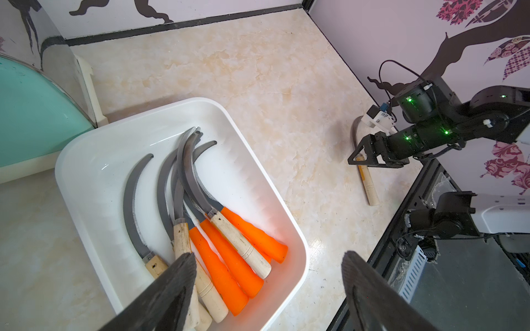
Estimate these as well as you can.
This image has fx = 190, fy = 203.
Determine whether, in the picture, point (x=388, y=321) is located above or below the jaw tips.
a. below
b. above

a

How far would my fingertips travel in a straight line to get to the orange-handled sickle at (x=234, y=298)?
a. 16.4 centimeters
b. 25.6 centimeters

b

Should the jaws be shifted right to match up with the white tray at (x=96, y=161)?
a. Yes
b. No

b

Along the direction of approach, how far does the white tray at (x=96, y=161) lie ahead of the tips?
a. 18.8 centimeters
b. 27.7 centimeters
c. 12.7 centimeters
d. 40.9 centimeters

a

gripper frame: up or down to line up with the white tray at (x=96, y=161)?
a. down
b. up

a

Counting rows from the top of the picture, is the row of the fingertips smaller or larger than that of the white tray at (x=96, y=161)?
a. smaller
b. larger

b

